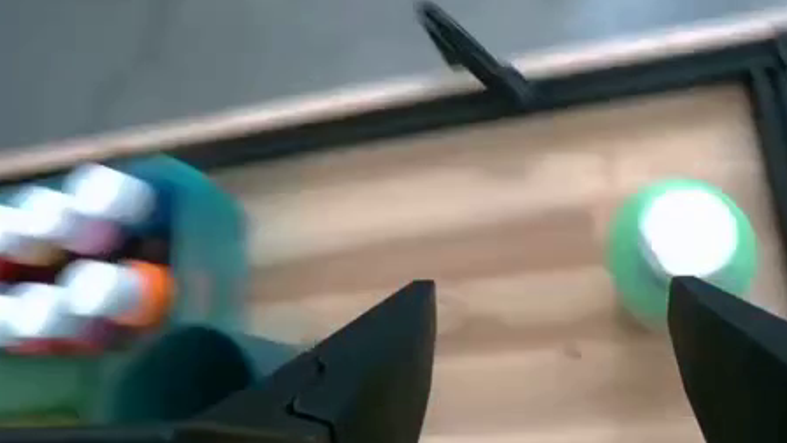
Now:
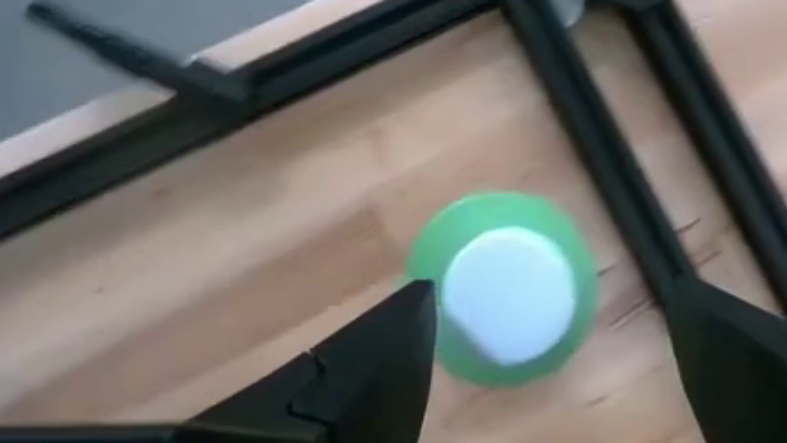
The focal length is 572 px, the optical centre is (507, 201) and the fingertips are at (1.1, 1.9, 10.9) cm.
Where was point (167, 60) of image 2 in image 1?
[491, 59]
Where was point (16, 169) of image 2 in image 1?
[367, 103]
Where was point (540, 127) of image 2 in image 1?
[748, 191]
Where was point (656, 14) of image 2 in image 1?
out of view
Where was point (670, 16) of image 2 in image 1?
out of view
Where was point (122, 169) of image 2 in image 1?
[429, 121]
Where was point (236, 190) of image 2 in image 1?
[501, 162]
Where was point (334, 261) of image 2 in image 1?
[550, 237]
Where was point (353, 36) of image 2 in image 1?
[618, 74]
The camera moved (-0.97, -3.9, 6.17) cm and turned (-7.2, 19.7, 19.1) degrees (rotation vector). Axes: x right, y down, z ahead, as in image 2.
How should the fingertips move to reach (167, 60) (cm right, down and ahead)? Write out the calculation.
Match in image 1: (491, 59)
Lens distortion: too large to triangulate
Depth by eye ≈ 24.3 cm
Right of the camera ≈ -14.6 cm
Down from the camera ≈ -6.1 cm
From the fingertips = (right, down, depth) - fingertips = (-14.6, -6.1, 24.3) - (1.1, 1.9, 10.9) = (-15.7, -8.0, 13.4) cm
Is that point where the fingertips would close? no
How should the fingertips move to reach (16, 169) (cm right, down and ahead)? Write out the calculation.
Match in image 1: (367, 103)
Lens distortion: too large to triangulate
Depth by eye ≈ 24.9 cm
Right of the camera ≈ -21.7 cm
Down from the camera ≈ -1.4 cm
From the fingertips = (right, down, depth) - fingertips = (-21.7, -1.4, 24.9) - (1.1, 1.9, 10.9) = (-22.8, -3.3, 14.0) cm
Is that point where the fingertips would close? no
